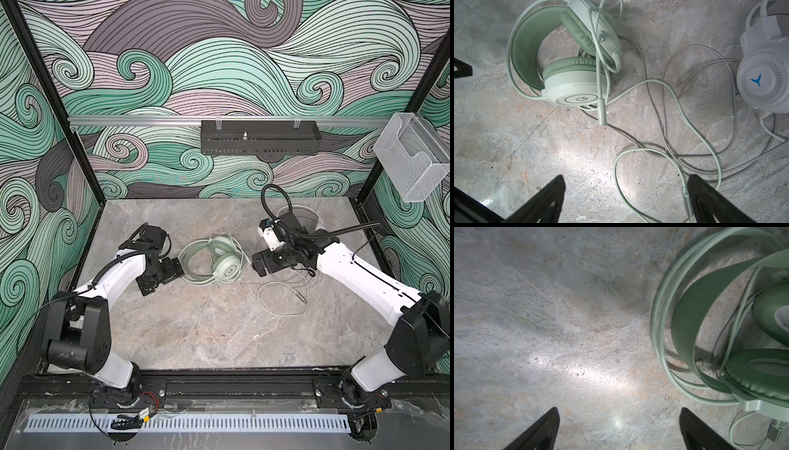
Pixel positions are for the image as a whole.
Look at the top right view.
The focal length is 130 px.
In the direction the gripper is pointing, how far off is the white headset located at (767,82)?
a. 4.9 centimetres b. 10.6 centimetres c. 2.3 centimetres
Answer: b
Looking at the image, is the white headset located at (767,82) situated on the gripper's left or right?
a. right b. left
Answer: a
